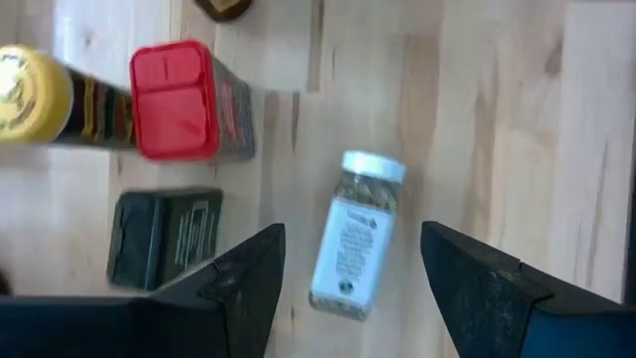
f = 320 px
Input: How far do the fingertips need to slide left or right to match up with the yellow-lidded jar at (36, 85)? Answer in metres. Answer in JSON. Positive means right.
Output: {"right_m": -0.146}
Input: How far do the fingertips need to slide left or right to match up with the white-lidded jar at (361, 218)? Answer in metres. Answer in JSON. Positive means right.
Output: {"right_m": 0.016}
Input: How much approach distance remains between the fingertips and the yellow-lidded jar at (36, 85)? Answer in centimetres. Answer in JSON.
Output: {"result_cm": 6.3}
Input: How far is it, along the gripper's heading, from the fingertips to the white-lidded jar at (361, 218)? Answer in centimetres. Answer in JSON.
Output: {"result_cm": 8.9}
